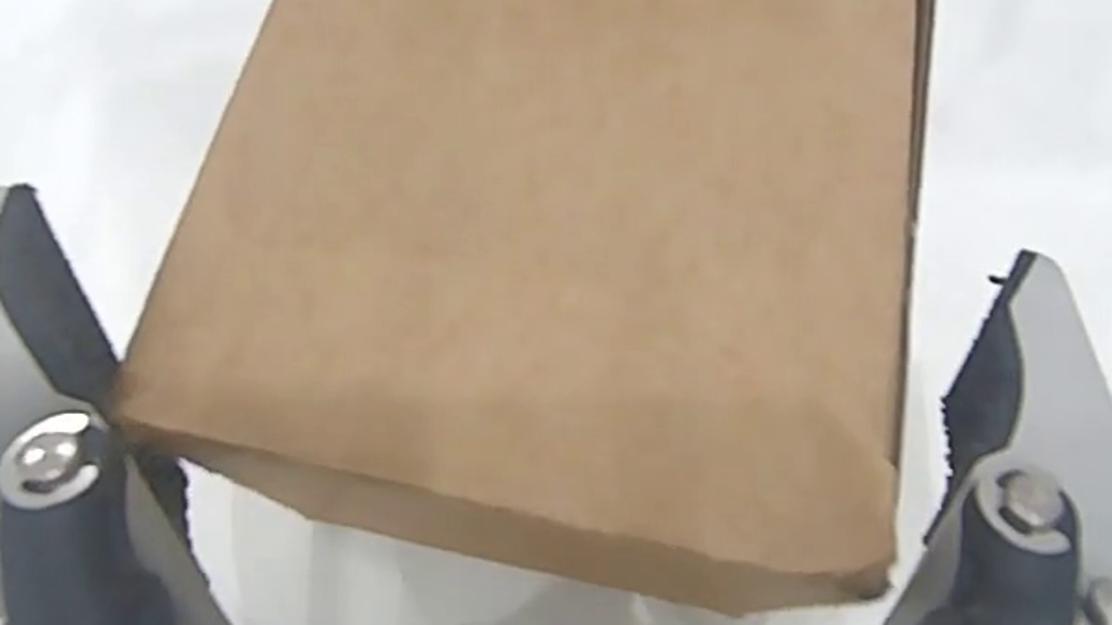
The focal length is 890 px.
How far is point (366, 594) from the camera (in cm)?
15.5
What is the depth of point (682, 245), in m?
0.102
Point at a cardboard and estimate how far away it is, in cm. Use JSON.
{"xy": [540, 260], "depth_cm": 10.1}
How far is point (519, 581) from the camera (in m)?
0.156
